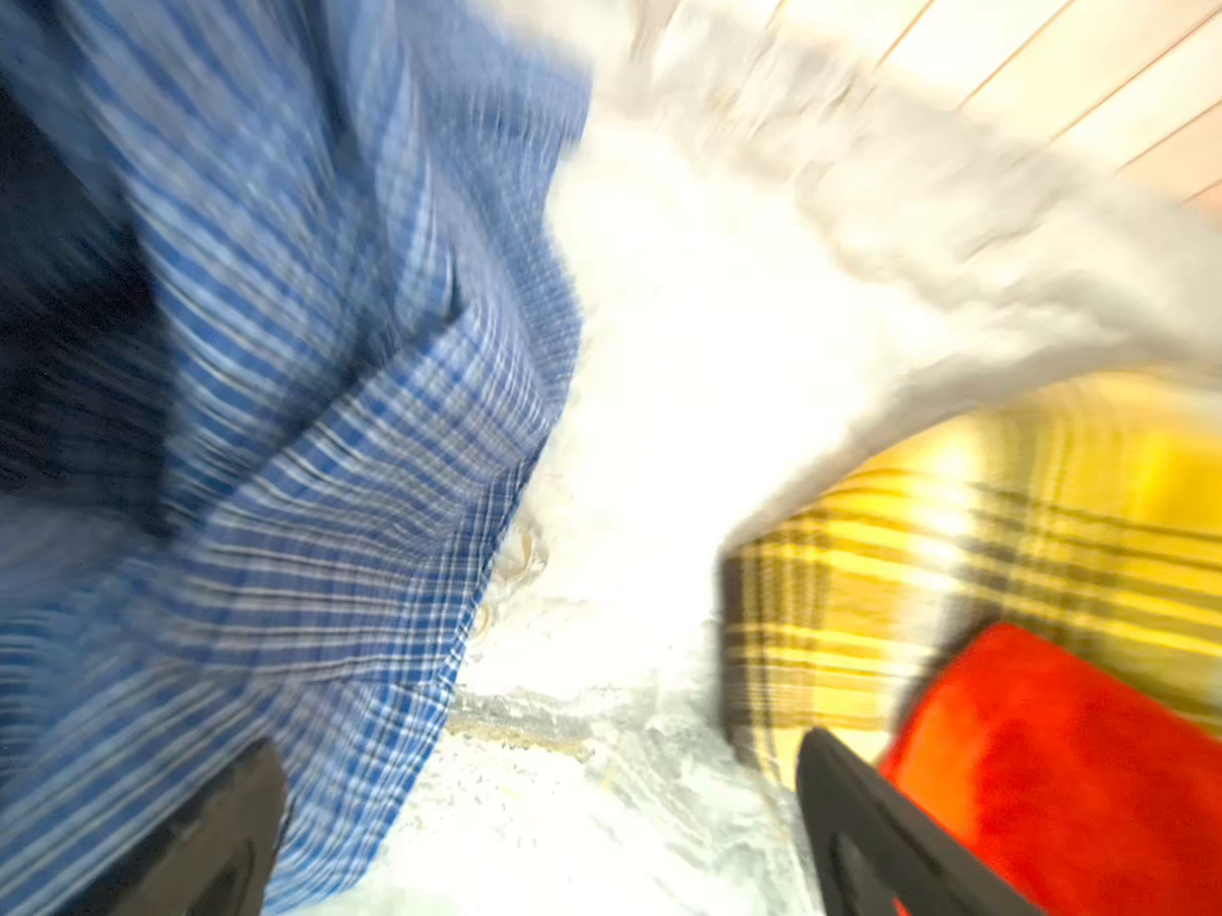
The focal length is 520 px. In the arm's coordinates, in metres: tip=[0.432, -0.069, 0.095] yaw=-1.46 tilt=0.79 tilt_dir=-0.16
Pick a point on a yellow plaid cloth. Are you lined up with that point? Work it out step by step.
Yellow plaid cloth: at (1093, 511)
Where the gripper would land, going straight down: (472, 707)
Offset right in the image ~ 0.233 m
Offset up in the image ~ 0.061 m
Image right, in the arm's axes = (cos(yaw), sin(yaw)) = (cos(-1.46), sin(-1.46)) = (0.111, -0.994)
Image up, in the arm's axes = (-sin(yaw), cos(yaw)) = (0.994, 0.111)
Move = offset right * image right + offset up * image up = 0.233 * (0.111, -0.994) + 0.061 * (0.994, 0.111) = (0.086, -0.225) m
Goal = tip + move = (0.432, -0.069) + (0.086, -0.225) = (0.518, -0.294) m
Length of the move = sqrt(0.086**2 + (-0.225)**2) = 0.241 m
Lined up (within 0.02 m)? 0.241 >= 0.02, so no
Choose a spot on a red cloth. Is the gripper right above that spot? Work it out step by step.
Red cloth: at (1124, 817)
Where the gripper would land, going straight down: (472, 707)
Offset right in the image ~ 0.196 m
Offset up in the image ~ -0.032 m
Image right, in the arm's axes = (cos(yaw), sin(yaw)) = (cos(-1.46), sin(-1.46)) = (0.111, -0.994)
Image up, in the arm's axes = (-sin(yaw), cos(yaw)) = (0.994, 0.111)
Move = offset right * image right + offset up * image up = 0.196 * (0.111, -0.994) + (-0.032) * (0.994, 0.111) = (-0.010, -0.198) m
Goal = tip + move = (0.432, -0.069) + (-0.010, -0.198) = (0.422, -0.267) m
Length of the move = sqrt((-0.010)**2 + (-0.198)**2) = 0.198 m
Lined up (within 0.02 m)? 0.198 >= 0.02, so no
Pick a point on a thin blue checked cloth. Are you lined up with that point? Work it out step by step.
Thin blue checked cloth: at (194, 327)
Where the gripper would land, going straight down: (472, 707)
Offset right in the image ~ -0.061 m
Offset up in the image ~ 0.068 m
Image right, in the arm's axes = (cos(yaw), sin(yaw)) = (cos(-1.46), sin(-1.46)) = (0.111, -0.994)
Image up, in the arm's axes = (-sin(yaw), cos(yaw)) = (0.994, 0.111)
Move = offset right * image right + offset up * image up = -0.061 * (0.111, -0.994) + 0.068 * (0.994, 0.111) = (0.061, 0.068) m
Goal = tip + move = (0.432, -0.069) + (0.061, 0.068) = (0.493, -0.001) m
Length of the move = sqrt(0.061**2 + 0.068**2) = 0.091 m
Lined up (within 0.02 m)? 0.091 >= 0.02, so no
